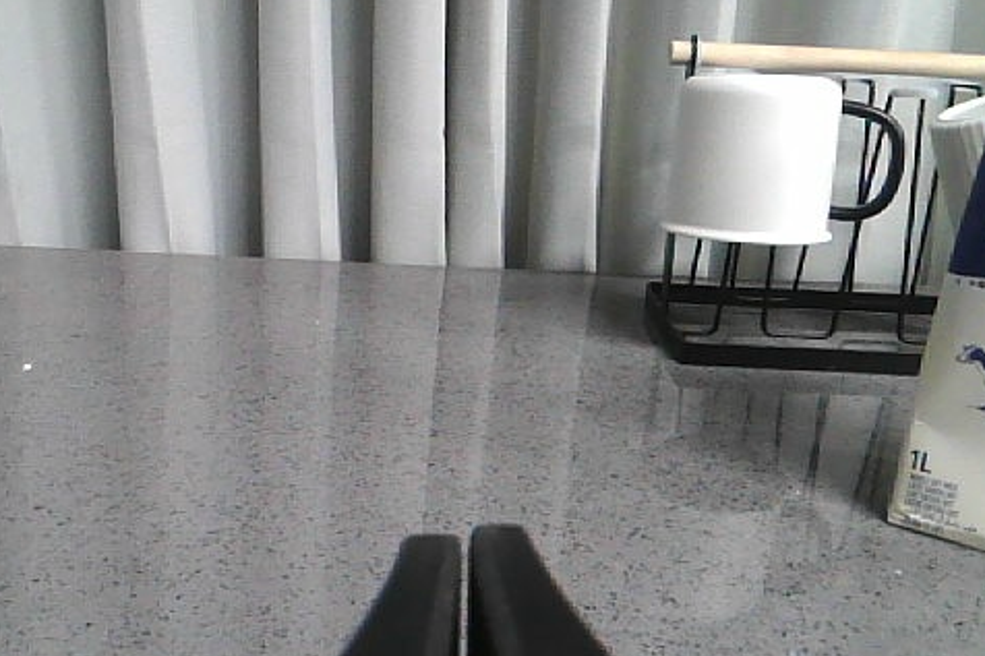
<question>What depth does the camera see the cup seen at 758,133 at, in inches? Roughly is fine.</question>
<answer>Approximately 21in.</answer>
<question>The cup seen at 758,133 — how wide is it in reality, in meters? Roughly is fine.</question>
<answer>0.13m, roughly.</answer>
